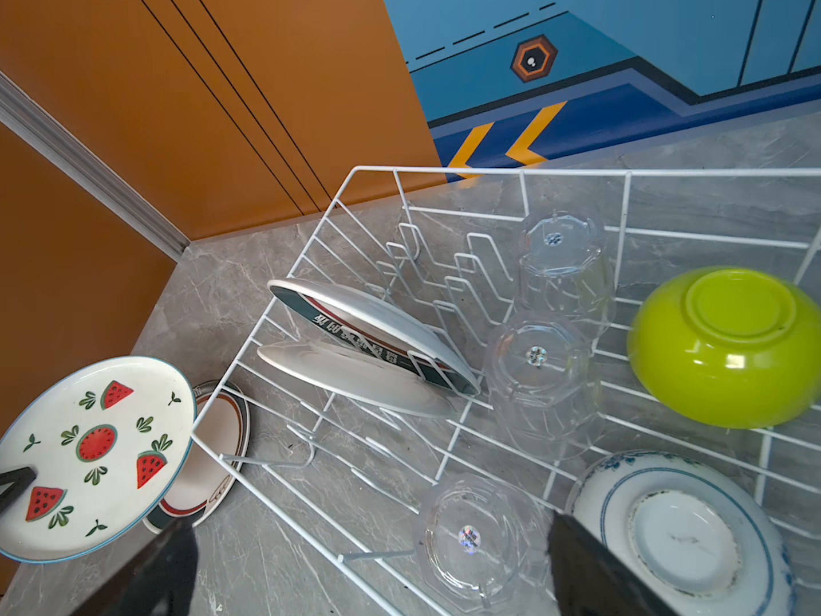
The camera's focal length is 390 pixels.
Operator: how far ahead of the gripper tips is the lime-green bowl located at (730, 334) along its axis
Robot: 14 cm
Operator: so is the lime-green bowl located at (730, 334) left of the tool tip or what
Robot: nope
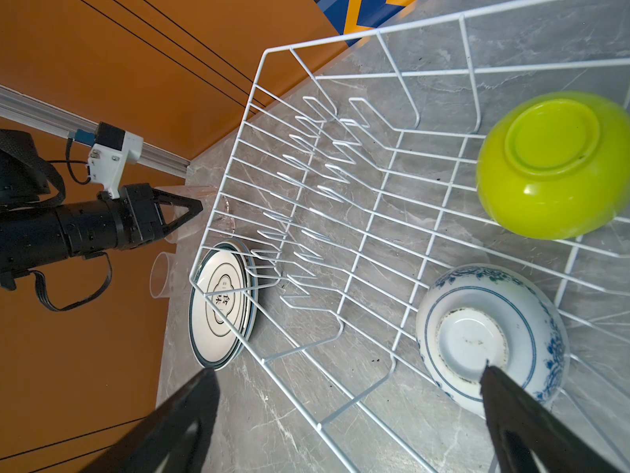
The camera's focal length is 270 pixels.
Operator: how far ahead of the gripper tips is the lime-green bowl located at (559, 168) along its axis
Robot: 11 cm
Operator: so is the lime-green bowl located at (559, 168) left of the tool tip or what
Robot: nope
